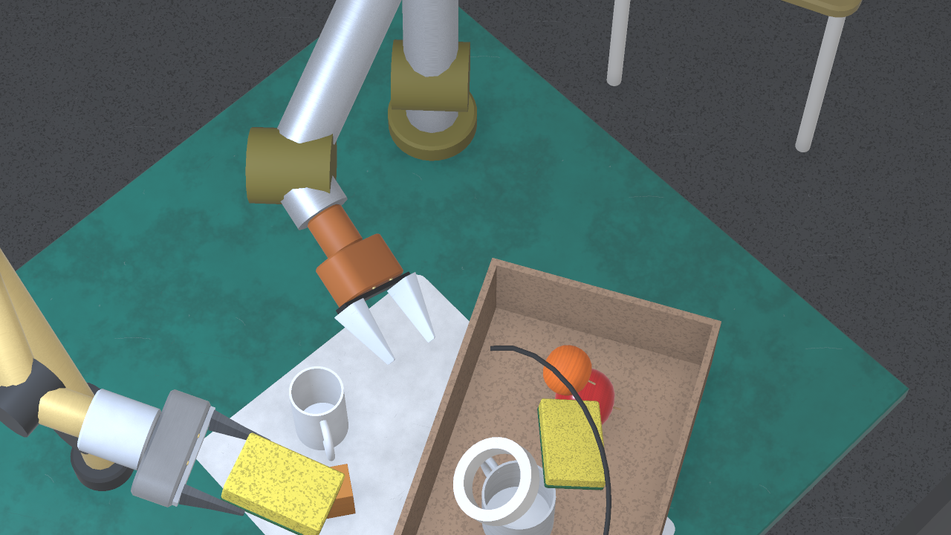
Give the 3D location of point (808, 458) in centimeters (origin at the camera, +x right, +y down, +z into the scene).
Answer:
(42.3, 24.3, 256.7)

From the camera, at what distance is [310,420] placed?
8.183ft

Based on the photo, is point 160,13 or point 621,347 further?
point 160,13

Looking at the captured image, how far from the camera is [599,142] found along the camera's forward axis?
2792mm

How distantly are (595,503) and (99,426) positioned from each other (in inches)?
27.27

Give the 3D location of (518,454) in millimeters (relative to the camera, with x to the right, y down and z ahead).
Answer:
(51, 224, 2424)

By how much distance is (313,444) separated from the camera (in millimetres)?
2559

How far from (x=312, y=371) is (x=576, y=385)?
32.9cm

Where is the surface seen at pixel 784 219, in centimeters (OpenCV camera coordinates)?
(57.0, -8.8, 372.5)

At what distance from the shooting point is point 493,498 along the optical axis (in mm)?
2533

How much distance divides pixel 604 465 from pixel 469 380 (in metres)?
0.255

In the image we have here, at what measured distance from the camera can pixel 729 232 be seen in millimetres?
3712

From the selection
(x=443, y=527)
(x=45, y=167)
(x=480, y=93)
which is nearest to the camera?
(x=443, y=527)

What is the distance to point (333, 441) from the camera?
2.559 meters

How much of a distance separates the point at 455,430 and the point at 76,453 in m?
0.478

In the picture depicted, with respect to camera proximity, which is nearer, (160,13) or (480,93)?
(480,93)

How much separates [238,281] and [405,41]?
388 millimetres

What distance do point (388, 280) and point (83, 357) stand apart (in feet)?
1.473

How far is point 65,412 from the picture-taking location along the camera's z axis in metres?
2.138

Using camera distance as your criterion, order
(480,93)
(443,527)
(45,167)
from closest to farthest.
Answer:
(443,527)
(480,93)
(45,167)

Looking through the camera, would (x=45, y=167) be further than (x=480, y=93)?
Yes

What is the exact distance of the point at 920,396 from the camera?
11.661ft

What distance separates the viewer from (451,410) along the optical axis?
8.262ft
